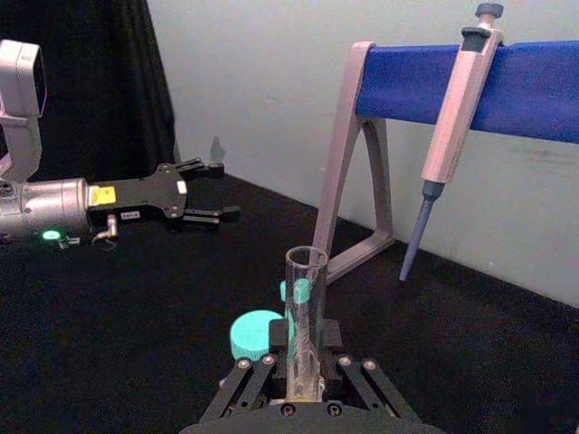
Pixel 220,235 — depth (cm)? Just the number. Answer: 57.2
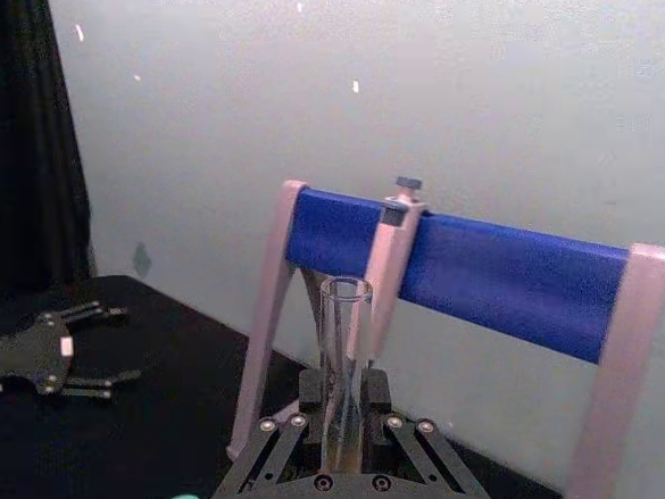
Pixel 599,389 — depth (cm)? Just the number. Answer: 25.6
